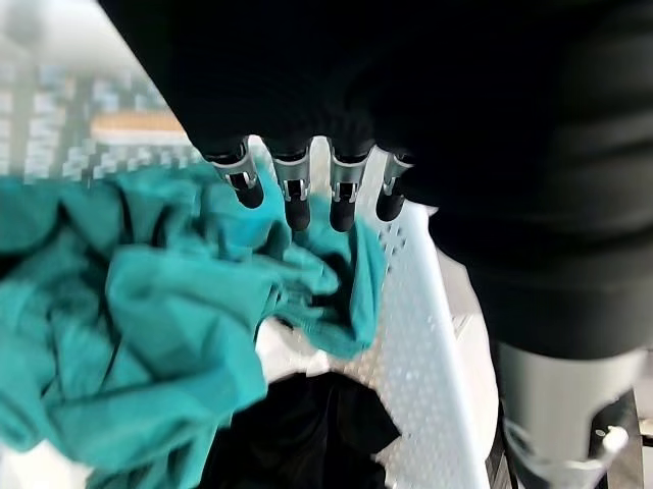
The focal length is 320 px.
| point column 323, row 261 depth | 0.259 meters. |
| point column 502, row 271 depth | 0.061 meters. |
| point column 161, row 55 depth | 0.064 meters. |
